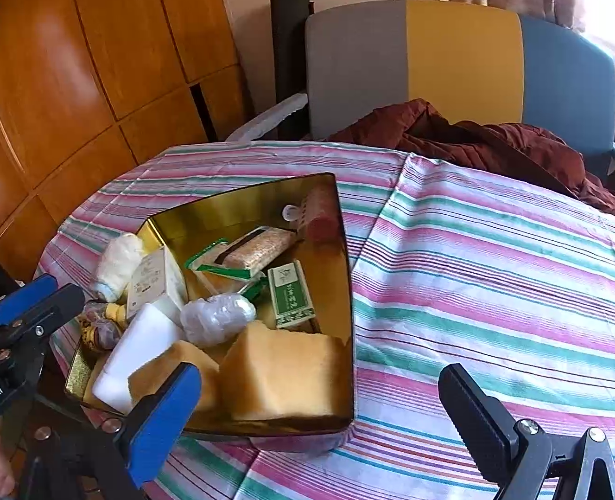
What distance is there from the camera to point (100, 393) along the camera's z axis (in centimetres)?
15.9

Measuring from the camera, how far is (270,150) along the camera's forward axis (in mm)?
548

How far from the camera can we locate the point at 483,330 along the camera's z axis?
0.20 metres

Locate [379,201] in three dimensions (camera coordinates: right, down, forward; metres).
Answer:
(0.091, -0.063, 0.352)

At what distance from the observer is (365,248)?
0.966 ft

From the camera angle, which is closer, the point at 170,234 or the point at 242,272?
the point at 242,272

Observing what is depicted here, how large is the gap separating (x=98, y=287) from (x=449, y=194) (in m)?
0.42

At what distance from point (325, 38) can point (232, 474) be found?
1139mm

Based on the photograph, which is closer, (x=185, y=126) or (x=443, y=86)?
(x=443, y=86)

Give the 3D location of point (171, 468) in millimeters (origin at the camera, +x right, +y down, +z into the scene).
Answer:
(-115, 172, 161)

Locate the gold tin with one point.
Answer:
[344, 290]

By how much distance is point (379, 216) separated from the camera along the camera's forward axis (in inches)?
12.91

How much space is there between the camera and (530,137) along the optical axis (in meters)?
0.40

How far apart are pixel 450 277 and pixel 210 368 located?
22.4 centimetres

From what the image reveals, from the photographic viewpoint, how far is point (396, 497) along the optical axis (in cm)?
12.5

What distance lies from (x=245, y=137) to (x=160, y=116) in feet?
1.65

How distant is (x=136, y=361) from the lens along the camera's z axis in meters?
0.18

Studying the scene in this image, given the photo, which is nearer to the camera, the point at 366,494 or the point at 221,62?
the point at 366,494
